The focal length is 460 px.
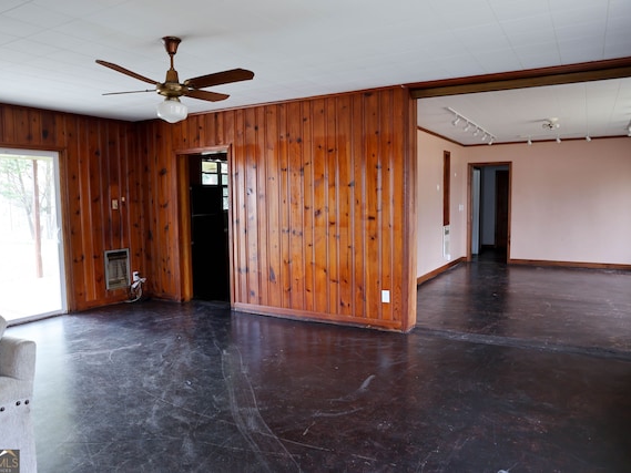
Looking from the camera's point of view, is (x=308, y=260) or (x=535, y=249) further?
(x=535, y=249)

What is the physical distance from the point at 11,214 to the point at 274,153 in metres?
3.11

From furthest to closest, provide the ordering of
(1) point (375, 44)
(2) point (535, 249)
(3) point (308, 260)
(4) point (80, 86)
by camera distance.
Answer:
1. (2) point (535, 249)
2. (3) point (308, 260)
3. (4) point (80, 86)
4. (1) point (375, 44)

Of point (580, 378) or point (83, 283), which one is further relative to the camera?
point (83, 283)

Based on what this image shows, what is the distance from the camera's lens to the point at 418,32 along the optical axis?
312 centimetres

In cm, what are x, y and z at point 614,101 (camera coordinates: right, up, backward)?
(353, 159, -548)

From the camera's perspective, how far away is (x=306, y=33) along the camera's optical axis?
3.10m

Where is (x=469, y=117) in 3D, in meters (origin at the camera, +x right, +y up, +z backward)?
(2.15, 1.66, -6.44)

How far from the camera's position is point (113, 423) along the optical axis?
9.21 ft

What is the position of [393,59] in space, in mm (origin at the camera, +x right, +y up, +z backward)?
(624, 1430, -3697)

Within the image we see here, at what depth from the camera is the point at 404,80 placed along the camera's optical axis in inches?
171

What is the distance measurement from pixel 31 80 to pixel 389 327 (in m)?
4.16

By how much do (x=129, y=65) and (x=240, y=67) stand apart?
3.01ft

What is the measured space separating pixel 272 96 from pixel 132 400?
3.34m

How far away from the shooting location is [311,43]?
3303 millimetres

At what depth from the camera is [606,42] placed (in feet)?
11.0

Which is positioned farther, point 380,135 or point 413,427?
point 380,135

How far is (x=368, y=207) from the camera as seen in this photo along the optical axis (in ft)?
15.8

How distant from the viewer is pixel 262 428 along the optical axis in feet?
8.97

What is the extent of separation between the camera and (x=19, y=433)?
6.43ft

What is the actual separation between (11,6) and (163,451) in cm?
265

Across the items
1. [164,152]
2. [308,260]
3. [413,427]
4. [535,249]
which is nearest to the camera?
[413,427]

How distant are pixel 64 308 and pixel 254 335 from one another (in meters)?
2.66
